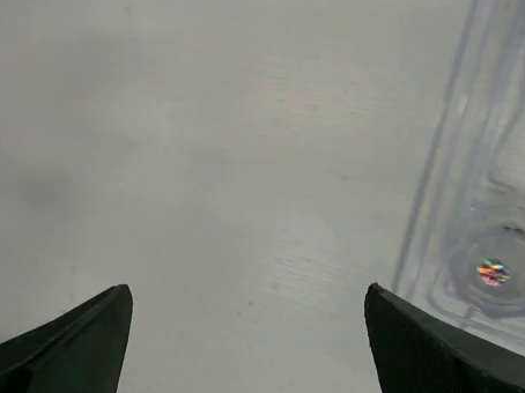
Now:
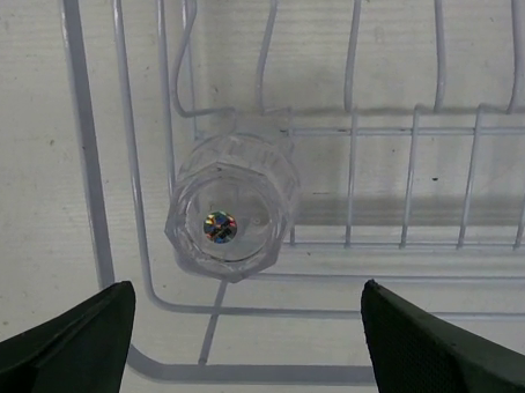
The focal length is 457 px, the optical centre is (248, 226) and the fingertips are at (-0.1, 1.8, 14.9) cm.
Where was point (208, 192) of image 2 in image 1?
[490, 243]
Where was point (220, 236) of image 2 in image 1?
[489, 278]
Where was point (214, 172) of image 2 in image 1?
[499, 229]
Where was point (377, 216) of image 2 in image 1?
out of view
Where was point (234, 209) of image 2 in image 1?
[507, 261]
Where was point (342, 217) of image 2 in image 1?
out of view
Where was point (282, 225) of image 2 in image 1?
out of view
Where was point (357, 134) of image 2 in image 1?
out of view
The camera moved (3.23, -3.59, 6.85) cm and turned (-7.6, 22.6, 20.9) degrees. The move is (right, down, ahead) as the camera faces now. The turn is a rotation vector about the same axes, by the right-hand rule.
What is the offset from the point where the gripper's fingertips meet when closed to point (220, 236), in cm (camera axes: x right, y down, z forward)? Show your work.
Same point in image 1: (489, 278)
Lens distortion: small
Corrected for the turn = (489, 278) rotated by (7.6, -22.6, -20.9) degrees = (285, 166)
Shift in y = 166 - 236 = -70 px
Pixels from centre = 166 - 226 = -60 px
Depth = (focal length · move down - pixels from centre · move ahead) / shift = (457 · (-3.59) - (-60) · 6.85) / (-70) = (-1640.63 - (-411)) / (-70) = -1229.63 / (-70) = 17.6 cm
Right of the camera = (x - centre x) · depth / focal length = (220 - 248) · 17.6 / 457 = -1.1 cm
Down from the camera = (y - centre y) · depth / focal length = (236 - 226) · 17.6 / 457 = 0.4 cm
From the fingertips = (right, down, depth) - fingertips = (-1.1, 0.4, 17.6) - (-0.1, 1.8, 14.9) = (-1.0, -1.4, 2.7) cm
Is that point where the fingertips would close? no
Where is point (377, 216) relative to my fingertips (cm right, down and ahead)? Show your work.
Same point in image 1: out of view, so can't triangulate
Estimated depth ≈ 26.2 cm
Right of the camera = (x - centre x) · depth / focal length = (377 - 248) · 26.2 / 457 = 7.4 cm
Down from the camera = (y - centre y) · depth / focal length = (216 - 226) · 26.2 / 457 = -0.6 cm
From the fingertips = (right, down, depth) - fingertips = (7.4, -0.6, 26.2) - (-0.1, 1.8, 14.9) = (7.5, -2.4, 11.3) cm
Is that point where the fingertips would close? no
